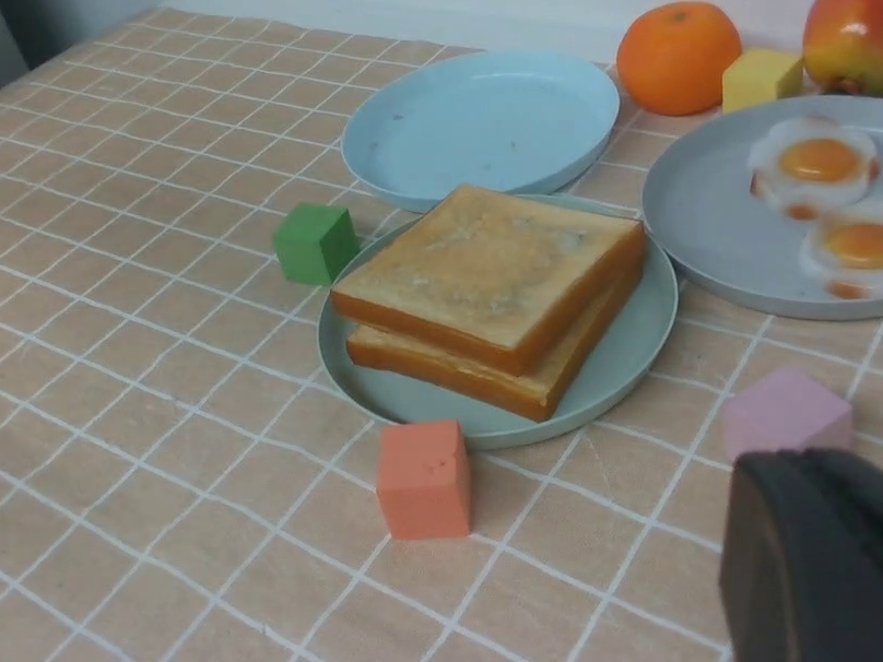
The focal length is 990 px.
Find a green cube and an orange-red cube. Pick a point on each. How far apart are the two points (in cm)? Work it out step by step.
Green cube: pixel (317, 239), depth ~ 56.5 cm
Orange-red cube: pixel (423, 463), depth ~ 41.8 cm
Difference across the image ~ 11.7 cm
Depth difference = 56.5 - 41.8 = 14.7 cm
Total distance = sqrt(difference across the image**2 + depth difference**2) = sqrt(11.7**2 + 14.7**2) = 18.8 cm
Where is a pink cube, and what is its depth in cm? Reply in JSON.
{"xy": [788, 414], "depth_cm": 39.8}
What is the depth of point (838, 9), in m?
0.573
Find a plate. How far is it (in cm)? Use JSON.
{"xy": [725, 237], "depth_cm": 53.9}
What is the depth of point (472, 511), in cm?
43.5
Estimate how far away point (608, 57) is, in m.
0.722
